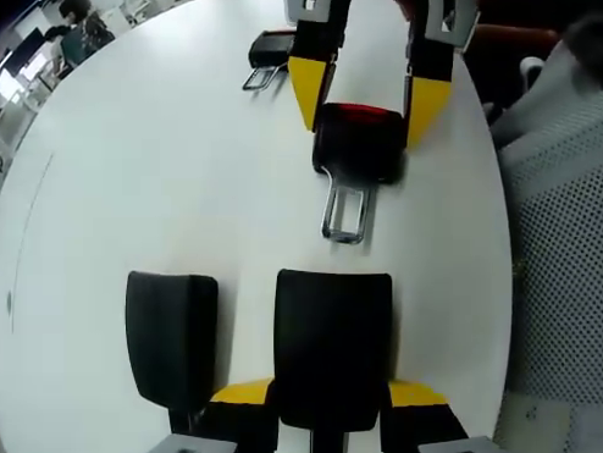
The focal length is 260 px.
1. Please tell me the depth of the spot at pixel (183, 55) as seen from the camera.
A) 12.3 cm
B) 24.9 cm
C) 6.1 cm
B)
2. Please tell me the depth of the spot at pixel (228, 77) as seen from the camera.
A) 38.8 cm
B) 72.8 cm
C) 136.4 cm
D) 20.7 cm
D)
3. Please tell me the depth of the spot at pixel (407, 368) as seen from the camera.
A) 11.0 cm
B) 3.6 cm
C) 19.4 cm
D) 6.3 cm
A)
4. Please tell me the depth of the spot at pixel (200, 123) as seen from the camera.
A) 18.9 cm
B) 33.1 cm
A)
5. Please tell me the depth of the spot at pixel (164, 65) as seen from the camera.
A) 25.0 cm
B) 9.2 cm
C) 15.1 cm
A)
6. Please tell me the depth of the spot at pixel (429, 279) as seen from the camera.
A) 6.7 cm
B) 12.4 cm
B)
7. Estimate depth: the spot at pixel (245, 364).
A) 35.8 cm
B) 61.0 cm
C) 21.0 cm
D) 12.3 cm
D)
